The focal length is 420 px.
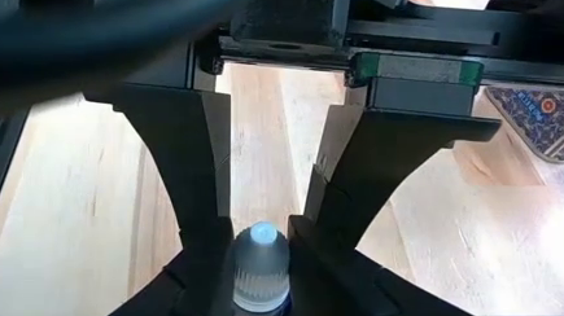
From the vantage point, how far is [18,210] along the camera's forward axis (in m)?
0.177

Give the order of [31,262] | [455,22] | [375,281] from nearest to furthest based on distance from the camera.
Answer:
1. [375,281]
2. [455,22]
3. [31,262]

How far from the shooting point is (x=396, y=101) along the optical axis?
0.325 feet

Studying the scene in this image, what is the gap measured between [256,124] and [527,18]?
0.145m

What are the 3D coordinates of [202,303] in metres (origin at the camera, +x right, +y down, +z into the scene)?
(-0.012, 0.022, 0.063)

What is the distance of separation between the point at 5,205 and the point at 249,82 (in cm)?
14.6

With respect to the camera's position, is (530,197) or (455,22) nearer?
(455,22)

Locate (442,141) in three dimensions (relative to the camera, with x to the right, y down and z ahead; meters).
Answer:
(0.035, -0.003, 0.097)

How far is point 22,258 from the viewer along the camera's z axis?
6.44 inches

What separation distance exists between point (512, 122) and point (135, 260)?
0.225 m

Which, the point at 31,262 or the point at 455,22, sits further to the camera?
the point at 31,262

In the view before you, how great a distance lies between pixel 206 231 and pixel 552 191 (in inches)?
8.33

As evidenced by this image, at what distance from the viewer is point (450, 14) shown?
0.350 feet

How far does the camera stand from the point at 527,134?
0.839 feet

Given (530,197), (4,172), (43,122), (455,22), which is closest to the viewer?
(455,22)

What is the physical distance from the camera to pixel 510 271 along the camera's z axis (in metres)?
0.201

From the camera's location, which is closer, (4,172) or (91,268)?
(91,268)

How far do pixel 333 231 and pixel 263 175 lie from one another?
104 mm

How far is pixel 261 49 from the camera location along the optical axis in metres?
0.108

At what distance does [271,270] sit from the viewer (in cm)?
9.8

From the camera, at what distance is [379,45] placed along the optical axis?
0.103 meters

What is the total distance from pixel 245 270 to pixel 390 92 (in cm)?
5.2

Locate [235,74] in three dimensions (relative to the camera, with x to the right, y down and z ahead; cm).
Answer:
(-2.9, -5.1, 25.7)
